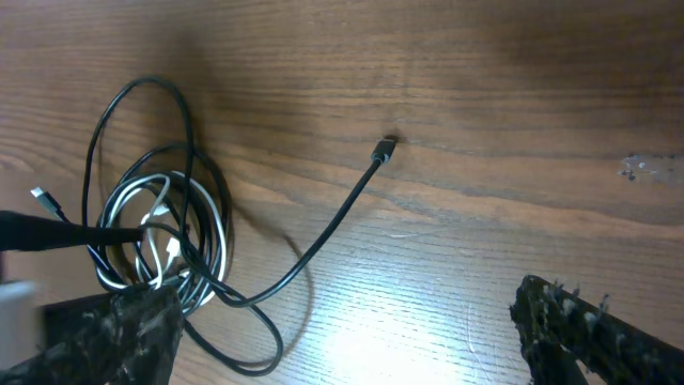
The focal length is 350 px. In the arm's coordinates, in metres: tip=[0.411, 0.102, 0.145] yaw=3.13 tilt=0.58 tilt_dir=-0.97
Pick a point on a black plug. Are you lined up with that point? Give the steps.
Black plug: at (386, 147)
Spot straight below the gripper: (419, 250)
Gap right in the picture ≈ -0.021 m
Gap up in the picture ≈ 0.071 m
Picture right, in the arm's axes = (cos(yaw), sin(yaw)) = (cos(3.13), sin(3.13)) = (-1.000, 0.012)
Picture up, in the arm's axes = (-sin(yaw), cos(yaw)) = (-0.012, -1.000)
Move = gap right × picture right + gap up × picture up = -0.021 × (-1.000, 0.012) + 0.071 × (-0.012, -1.000) = (0.020, -0.071) m
New position = tip + move = (0.411, 0.102) + (0.020, -0.071) = (0.431, 0.031) m
Length of the move = √(0.020² + (-0.071)²) = 0.074 m
Lined up (within 0.02 m)? 0.074 ≥ 0.02, so no
